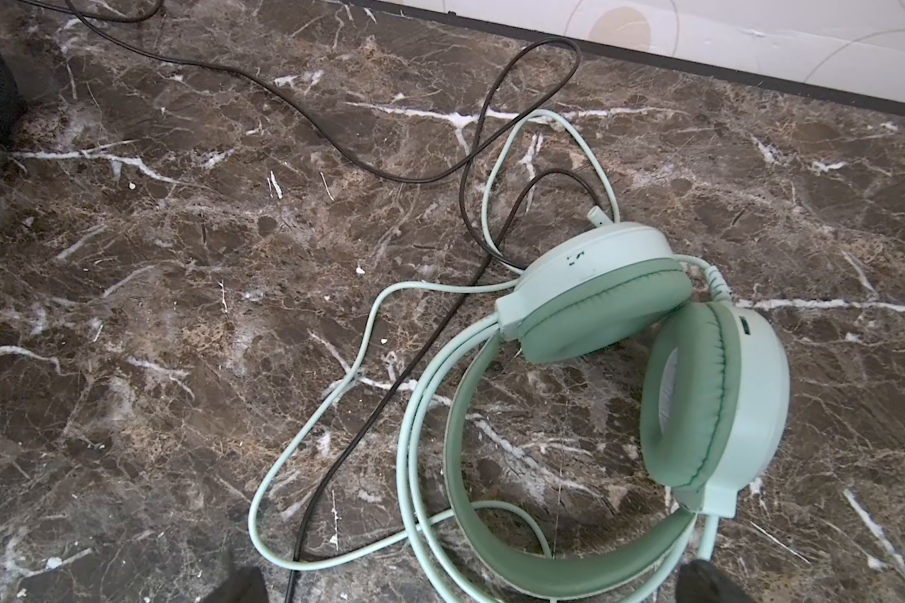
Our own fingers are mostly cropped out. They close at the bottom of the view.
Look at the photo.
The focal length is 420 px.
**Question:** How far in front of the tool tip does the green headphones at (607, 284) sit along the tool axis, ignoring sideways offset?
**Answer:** Measured along the approach axis, the fingertips are short of the green headphones at (607, 284) by 139 millimeters.

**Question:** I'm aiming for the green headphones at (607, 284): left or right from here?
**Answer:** Measured against the claw, the green headphones at (607, 284) lies right.

